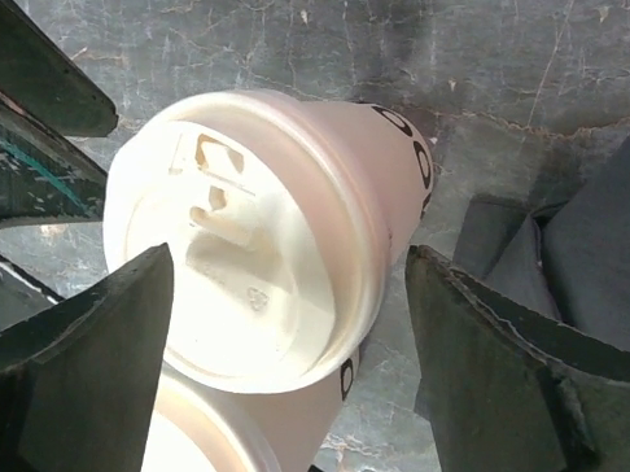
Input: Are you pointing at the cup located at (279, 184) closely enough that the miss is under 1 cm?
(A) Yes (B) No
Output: (B) No
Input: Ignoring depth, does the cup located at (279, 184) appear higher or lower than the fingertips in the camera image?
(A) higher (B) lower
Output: (A) higher
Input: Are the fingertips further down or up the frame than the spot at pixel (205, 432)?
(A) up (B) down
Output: (A) up
